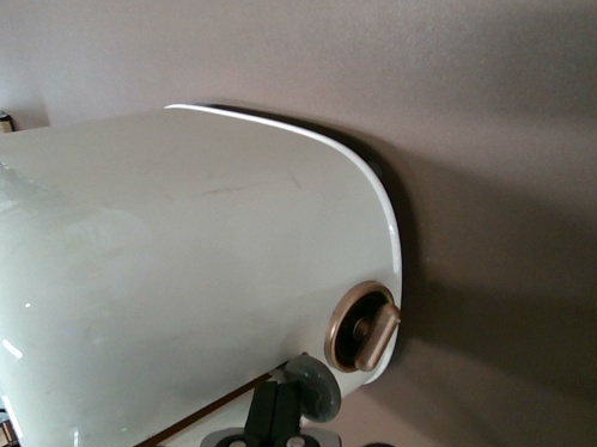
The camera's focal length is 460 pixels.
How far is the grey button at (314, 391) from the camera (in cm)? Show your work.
Actual span ≈ 2.3 cm
Opposite edges: (288, 360), (335, 415)
Apparent span = √((335 − 288)² + (415 − 360)²) = 72 px
Depth = focal length × actual span ÷ apparent span = 460 × 2.3 ÷ 72 = 14.7 cm
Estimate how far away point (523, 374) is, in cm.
18.7
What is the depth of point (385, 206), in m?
0.192
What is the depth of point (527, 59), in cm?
15.1
